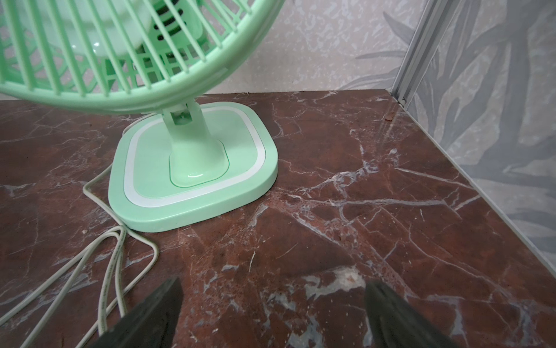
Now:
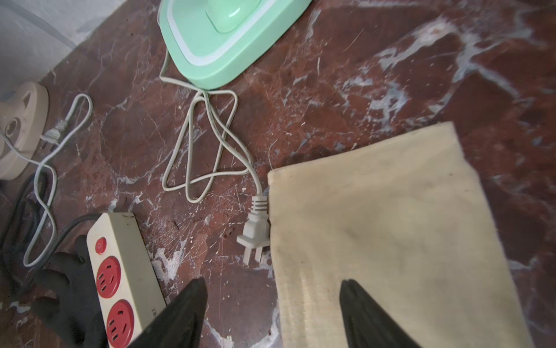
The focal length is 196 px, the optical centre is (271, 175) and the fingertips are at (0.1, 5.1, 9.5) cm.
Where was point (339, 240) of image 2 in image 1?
out of view
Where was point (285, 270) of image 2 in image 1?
out of view
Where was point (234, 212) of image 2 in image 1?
out of view
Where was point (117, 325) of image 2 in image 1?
out of view
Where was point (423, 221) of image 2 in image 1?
out of view
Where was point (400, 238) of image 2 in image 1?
out of view
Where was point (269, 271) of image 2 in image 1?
out of view
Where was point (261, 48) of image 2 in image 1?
[206, 215]
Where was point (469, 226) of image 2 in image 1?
out of view
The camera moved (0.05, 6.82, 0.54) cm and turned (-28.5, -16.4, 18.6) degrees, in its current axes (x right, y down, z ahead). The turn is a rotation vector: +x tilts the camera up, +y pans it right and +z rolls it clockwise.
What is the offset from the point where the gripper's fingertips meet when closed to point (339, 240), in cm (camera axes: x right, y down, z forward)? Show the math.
Same point in image 1: out of view, so can't triangulate
Depth by eye ≈ 14.1 cm
Right of the camera ≈ 4.9 cm
Down from the camera ≈ 4.4 cm
From the fingertips = (right, down, depth) − fingertips = (4.9, 4.4, 14.1) − (0.1, 5.1, 9.5) = (4.8, -0.7, 4.6) cm
Between the fingers? no
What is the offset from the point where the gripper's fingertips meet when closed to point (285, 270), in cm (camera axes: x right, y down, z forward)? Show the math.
Same point in image 1: out of view, so can't triangulate
Depth by eye ≈ 14.9 cm
Right of the camera ≈ 1.1 cm
Down from the camera ≈ 6.7 cm
From the fingertips = (right, down, depth) − fingertips = (1.1, 6.7, 14.9) − (0.1, 5.1, 9.5) = (1.0, 1.6, 5.4) cm
Between the fingers? no
